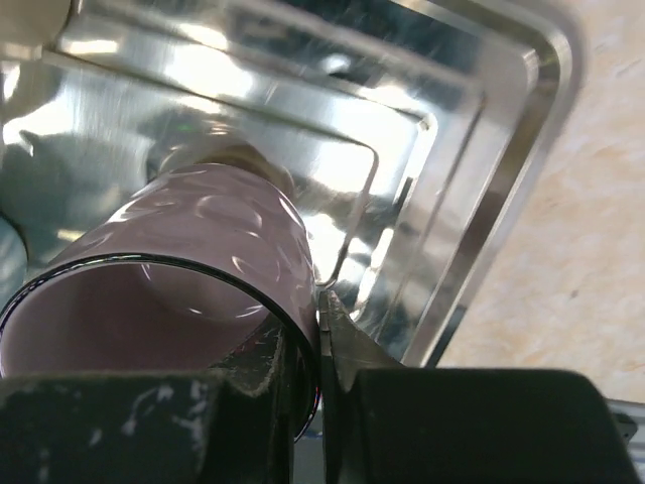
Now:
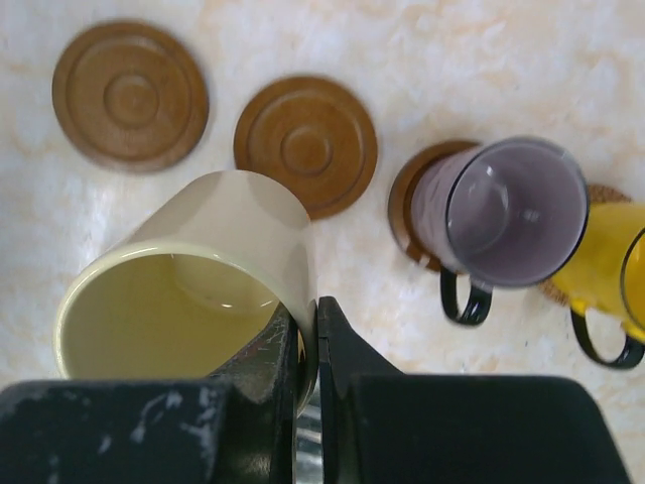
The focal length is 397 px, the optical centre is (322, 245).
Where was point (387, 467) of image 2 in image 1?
on the gripper
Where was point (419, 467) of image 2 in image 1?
on the gripper
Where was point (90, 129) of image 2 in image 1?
out of view
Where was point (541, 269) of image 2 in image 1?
out of view
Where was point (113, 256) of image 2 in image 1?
moved
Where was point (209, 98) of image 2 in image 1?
out of view
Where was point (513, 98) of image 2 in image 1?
out of view
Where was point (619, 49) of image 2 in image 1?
out of view
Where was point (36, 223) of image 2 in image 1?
out of view
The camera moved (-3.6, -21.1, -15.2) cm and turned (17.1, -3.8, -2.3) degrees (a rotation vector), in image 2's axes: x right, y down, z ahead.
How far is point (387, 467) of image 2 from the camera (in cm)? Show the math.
In image 1: it moves with the camera, so can't triangulate
Estimated depth ≈ 3.0 cm
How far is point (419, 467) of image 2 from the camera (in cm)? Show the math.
In image 1: it moves with the camera, so can't triangulate
Estimated depth ≈ 2.9 cm
